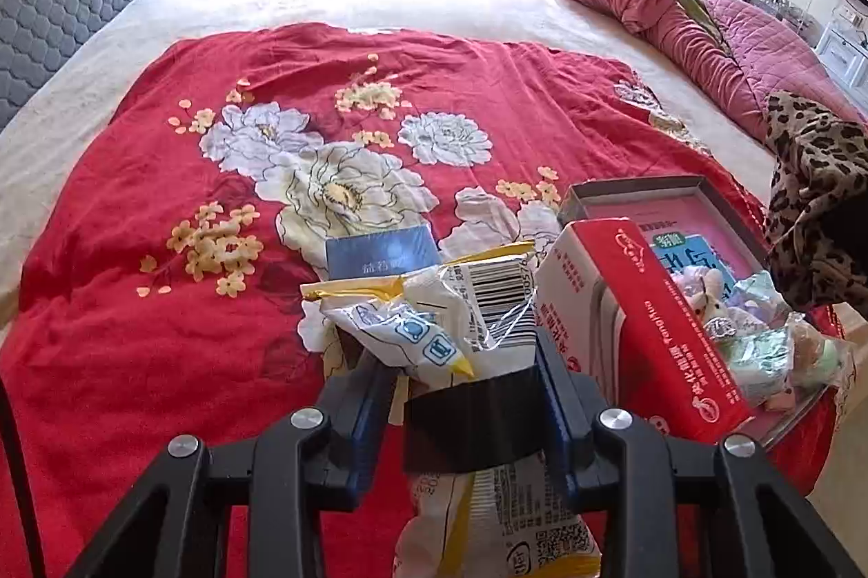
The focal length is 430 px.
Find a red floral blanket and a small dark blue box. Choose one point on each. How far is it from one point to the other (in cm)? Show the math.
Red floral blanket: at (226, 161), depth ≈ 39.0 cm
Small dark blue box: at (381, 254), depth ≈ 27.6 cm
Difference in the image plane ≈ 21.3 cm
Depth difference = 39.0 - 27.6 = 11.4 cm
Distance = sqrt(difference in the image plane^2 + depth difference^2) = sqrt(21.3^2 + 11.4^2) = 24.2 cm
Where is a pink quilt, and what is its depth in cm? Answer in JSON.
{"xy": [688, 43], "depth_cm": 84.5}
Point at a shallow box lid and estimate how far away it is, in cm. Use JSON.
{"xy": [702, 195], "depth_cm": 48.5}
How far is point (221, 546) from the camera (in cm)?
5.3
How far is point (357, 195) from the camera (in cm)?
39.1
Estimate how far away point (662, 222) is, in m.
0.442
